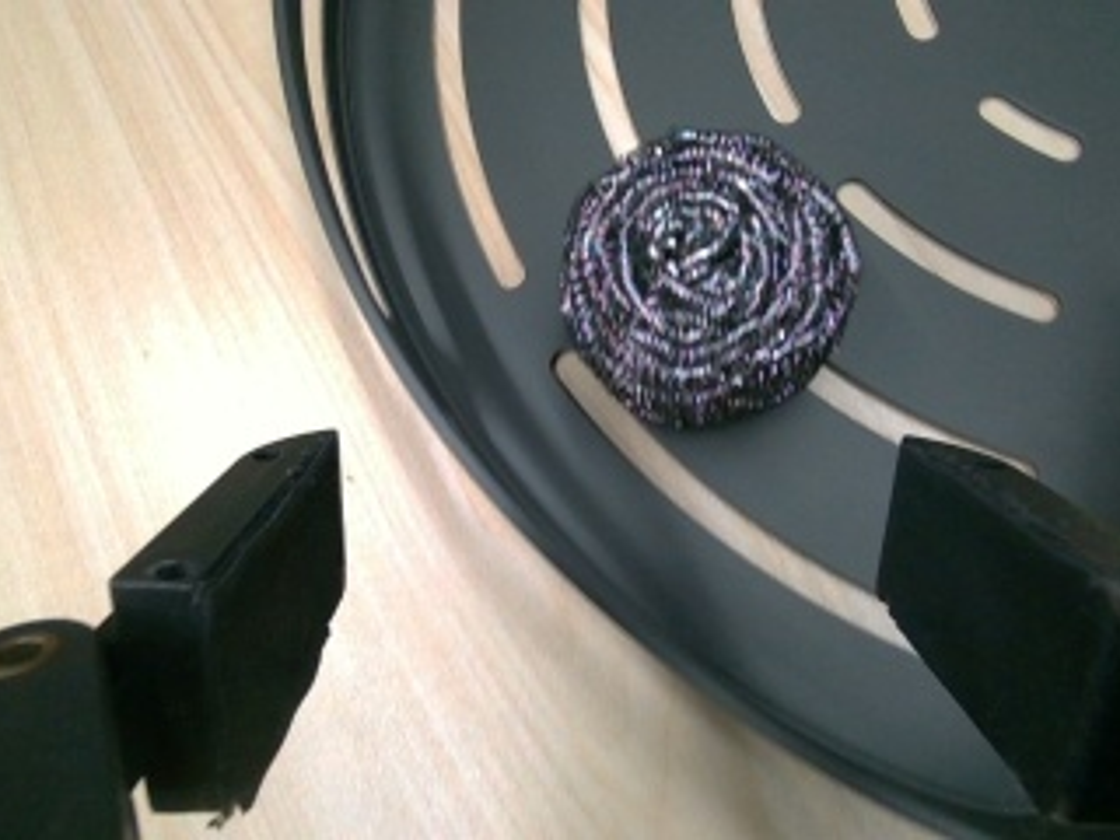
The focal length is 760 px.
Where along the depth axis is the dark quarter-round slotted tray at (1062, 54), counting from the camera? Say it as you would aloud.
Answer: seven inches
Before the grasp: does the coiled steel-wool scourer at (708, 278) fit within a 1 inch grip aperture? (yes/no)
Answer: no
